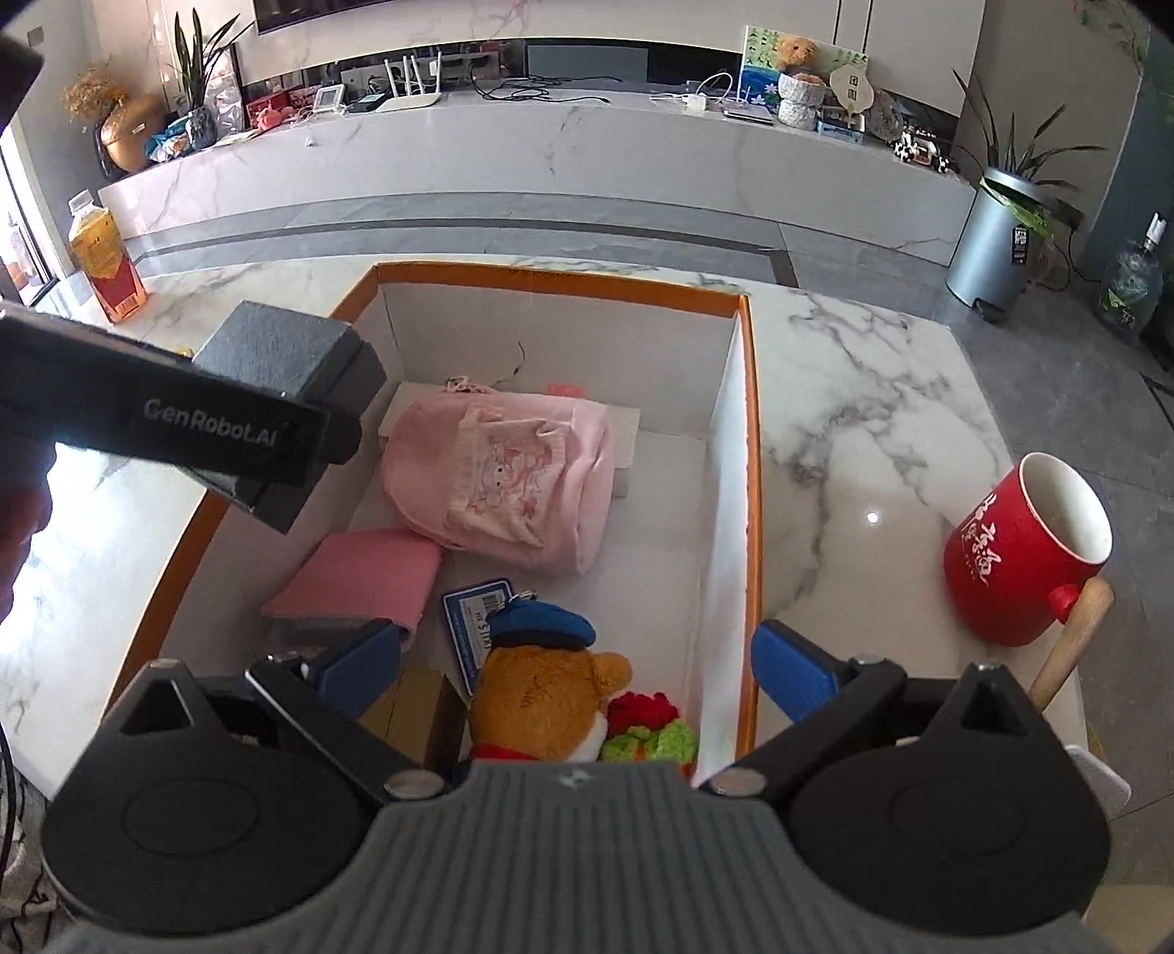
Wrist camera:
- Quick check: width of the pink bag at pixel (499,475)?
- That'd be about 3.2 inches.
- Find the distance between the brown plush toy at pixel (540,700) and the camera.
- 7.7 inches from the camera.
